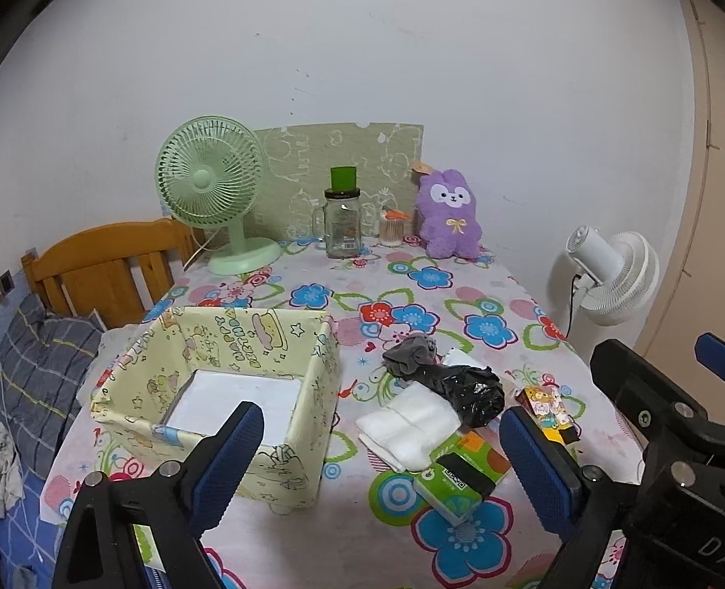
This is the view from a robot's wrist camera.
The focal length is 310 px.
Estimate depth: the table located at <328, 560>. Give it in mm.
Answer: about 166 millimetres
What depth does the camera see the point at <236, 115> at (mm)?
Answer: about 596 millimetres
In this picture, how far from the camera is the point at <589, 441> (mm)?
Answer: about 234 millimetres
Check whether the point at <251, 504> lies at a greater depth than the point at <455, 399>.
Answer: no
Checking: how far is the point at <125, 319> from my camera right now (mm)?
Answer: about 809 millimetres
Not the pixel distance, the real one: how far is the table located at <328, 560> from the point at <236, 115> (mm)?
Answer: about 807 millimetres
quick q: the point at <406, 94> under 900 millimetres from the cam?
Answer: yes
